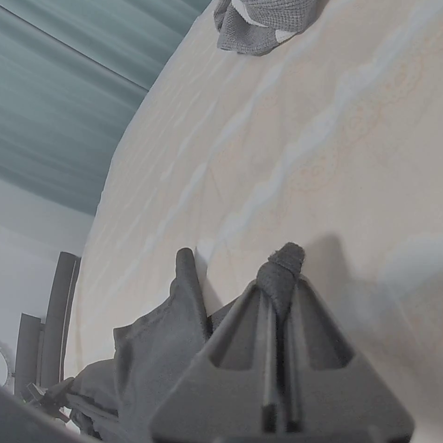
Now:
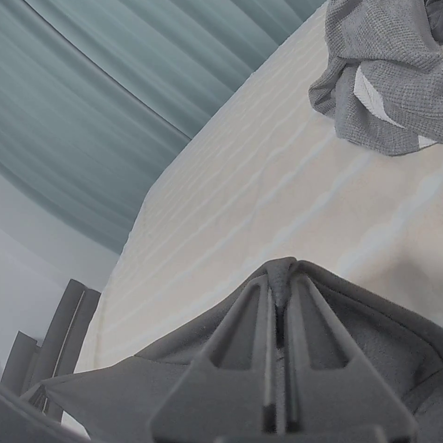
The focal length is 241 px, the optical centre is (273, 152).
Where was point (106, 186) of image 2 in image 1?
[77, 153]
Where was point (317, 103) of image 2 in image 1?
[220, 26]
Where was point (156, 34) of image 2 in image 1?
out of view
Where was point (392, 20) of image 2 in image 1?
out of view
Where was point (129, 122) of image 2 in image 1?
[88, 84]
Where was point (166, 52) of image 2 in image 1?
[114, 8]
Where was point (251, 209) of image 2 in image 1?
[170, 132]
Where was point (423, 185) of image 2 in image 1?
[272, 72]
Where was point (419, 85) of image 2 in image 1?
out of view
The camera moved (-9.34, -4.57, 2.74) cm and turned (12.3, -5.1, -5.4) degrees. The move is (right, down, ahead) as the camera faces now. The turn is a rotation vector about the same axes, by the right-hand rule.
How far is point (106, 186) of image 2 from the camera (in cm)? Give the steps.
Same point in image 1: (77, 153)
Lens distortion: too large to triangulate
Depth by eye ≈ 168.8 cm
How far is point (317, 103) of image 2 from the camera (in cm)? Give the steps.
Same point in image 1: (220, 26)
Lens distortion: too large to triangulate
Depth by eye ≈ 32.8 cm
